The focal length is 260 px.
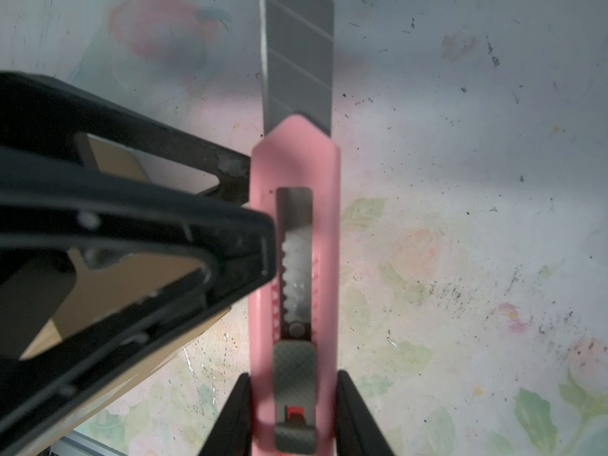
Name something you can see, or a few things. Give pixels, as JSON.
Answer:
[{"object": "pink knife", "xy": [294, 166]}]

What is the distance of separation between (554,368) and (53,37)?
2.285 ft

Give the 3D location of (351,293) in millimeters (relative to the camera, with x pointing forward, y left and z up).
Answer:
(265, -48, -64)

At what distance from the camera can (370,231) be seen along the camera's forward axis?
0.264m

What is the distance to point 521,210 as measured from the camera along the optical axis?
241 millimetres

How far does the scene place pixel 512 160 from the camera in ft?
0.800

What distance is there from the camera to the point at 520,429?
0.234 meters

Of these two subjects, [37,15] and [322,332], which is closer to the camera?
[322,332]

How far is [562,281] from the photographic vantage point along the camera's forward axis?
233 millimetres

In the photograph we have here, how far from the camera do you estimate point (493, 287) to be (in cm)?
24.2

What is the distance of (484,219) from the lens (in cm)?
24.6

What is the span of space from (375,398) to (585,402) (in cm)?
17.3

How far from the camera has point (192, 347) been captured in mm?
299

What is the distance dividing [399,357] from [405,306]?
48mm

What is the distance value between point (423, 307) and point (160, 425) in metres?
0.343

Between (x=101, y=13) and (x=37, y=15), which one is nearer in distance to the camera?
(x=101, y=13)

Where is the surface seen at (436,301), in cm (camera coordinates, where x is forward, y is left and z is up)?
(25.1, -12.5, -6.7)

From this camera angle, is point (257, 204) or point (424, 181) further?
point (424, 181)
